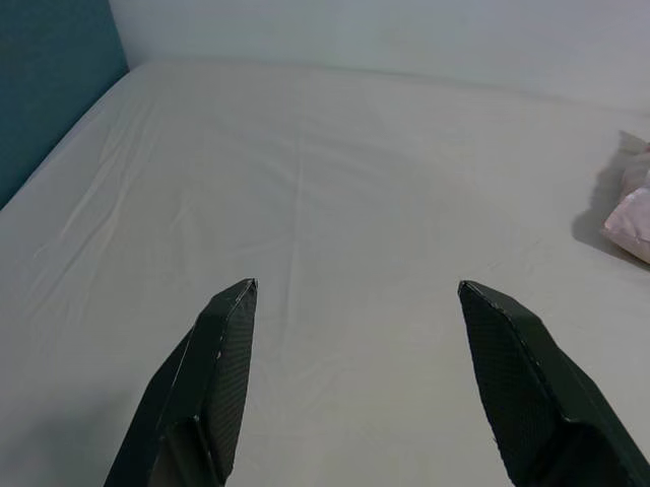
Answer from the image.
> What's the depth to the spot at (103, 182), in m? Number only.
0.571
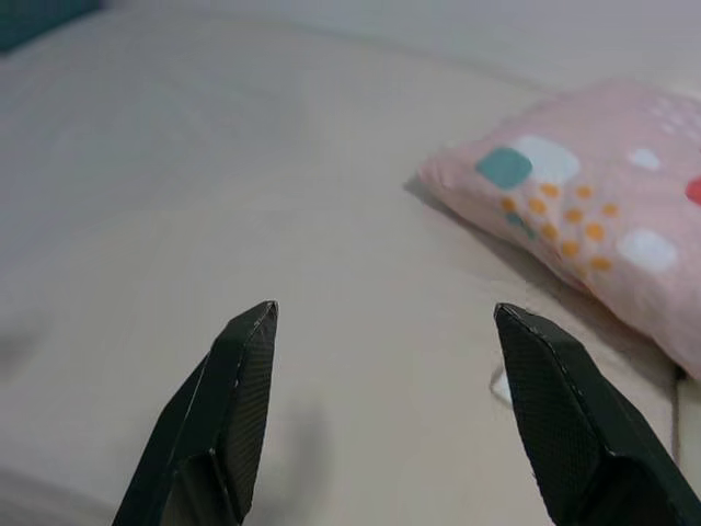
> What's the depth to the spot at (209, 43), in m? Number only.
0.845
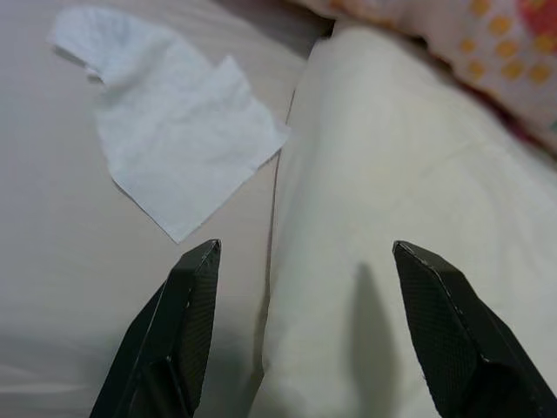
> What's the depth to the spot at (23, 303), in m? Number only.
0.160
